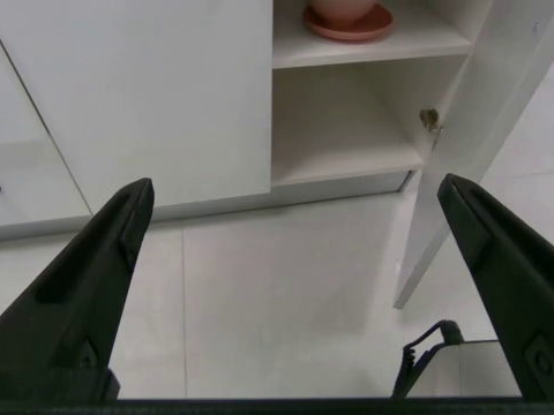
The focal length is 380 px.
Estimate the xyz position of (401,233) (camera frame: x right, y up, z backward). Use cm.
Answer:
(30.0, -6.4, -91.1)

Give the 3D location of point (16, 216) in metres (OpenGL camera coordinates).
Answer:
(-0.531, -0.018, -0.756)

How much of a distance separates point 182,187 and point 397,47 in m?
0.489

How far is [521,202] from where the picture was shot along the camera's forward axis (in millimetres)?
1011

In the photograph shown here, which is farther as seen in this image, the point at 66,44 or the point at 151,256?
the point at 151,256

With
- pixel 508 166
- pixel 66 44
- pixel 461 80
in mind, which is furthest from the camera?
pixel 508 166

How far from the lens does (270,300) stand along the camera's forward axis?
0.788 metres

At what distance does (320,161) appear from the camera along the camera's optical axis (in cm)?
88.5

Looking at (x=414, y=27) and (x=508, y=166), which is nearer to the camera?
(x=414, y=27)

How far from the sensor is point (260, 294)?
2.615ft

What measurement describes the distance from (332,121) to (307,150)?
0.438ft

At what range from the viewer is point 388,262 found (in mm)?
857

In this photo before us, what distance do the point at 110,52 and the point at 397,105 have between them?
2.286 feet

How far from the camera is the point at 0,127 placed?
1.985ft

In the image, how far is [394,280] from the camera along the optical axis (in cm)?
82.6

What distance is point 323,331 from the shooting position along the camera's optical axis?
747 millimetres

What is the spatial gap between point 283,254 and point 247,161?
235mm

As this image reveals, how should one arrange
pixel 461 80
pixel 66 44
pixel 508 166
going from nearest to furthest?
1. pixel 66 44
2. pixel 461 80
3. pixel 508 166

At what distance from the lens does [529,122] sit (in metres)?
1.271

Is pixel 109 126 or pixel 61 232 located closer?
pixel 109 126

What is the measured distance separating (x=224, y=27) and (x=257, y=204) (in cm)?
46.0

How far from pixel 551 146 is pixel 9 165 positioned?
144.5 centimetres

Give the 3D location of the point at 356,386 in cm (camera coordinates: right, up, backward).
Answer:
(14.4, -32.8, -68.0)
